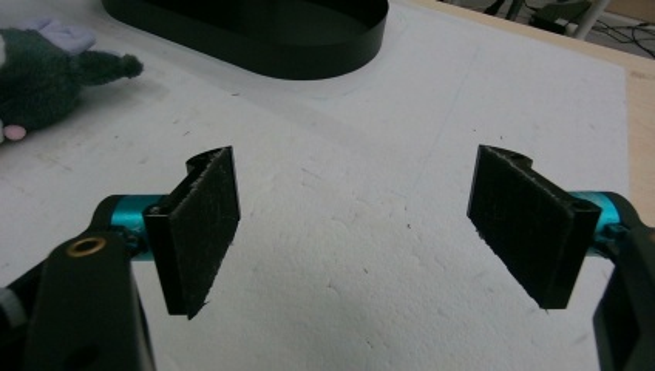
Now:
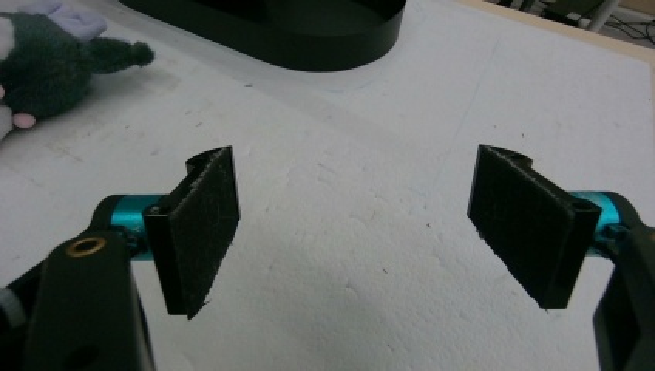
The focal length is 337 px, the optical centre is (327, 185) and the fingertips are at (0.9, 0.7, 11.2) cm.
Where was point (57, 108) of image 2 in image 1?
[47, 119]
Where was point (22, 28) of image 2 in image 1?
[13, 43]
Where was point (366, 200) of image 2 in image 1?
[348, 203]
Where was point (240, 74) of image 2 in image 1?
[227, 84]
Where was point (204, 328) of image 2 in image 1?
[190, 329]
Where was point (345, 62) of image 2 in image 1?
[330, 70]
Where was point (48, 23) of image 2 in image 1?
[39, 38]
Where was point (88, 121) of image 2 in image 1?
[78, 131]
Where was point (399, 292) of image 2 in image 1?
[379, 291]
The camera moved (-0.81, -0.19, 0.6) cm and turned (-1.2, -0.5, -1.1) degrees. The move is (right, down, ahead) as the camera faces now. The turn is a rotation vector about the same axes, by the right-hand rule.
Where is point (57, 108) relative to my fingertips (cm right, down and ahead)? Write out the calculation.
Match in image 1: (47, 119)
Lens distortion: small
Without the rotation = (47, 119) rotated by (1.2, 0.5, 1.1) degrees = (52, 107)
Shift in x = 52 - 57 = -5 px, too small to triangulate
Depth by eye ~ 20.7 cm
Right of the camera = (x - centre x) * depth / focal length = (57 - 327) * 20.7 / 337 = -16.6 cm
Down from the camera = (y - centre y) * depth / focal length = (108 - 185) * 20.7 / 337 = -4.7 cm
Offset = (right, down, depth) - fingertips = (-16.6, -4.7, 20.7) - (0.9, 0.7, 11.2) = (-17.5, -5.4, 9.5) cm
Between the fingers? no
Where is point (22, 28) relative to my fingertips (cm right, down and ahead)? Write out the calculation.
Match in image 1: (13, 43)
Lens distortion: small
Without the rotation = (13, 43) rotated by (1.2, 0.5, 1.1) degrees = (18, 30)
Shift in x = 18 - 22 = -4 px, too small to triangulate
Depth by eye ~ 18.2 cm
Right of the camera = (x - centre x) * depth / focal length = (22 - 327) * 18.2 / 337 = -16.5 cm
Down from the camera = (y - centre y) * depth / focal length = (28 - 185) * 18.2 / 337 = -8.5 cm
Offset = (right, down, depth) - fingertips = (-16.5, -8.5, 18.2) - (0.9, 0.7, 11.2) = (-17.4, -9.2, 7.0) cm
Between the fingers? no
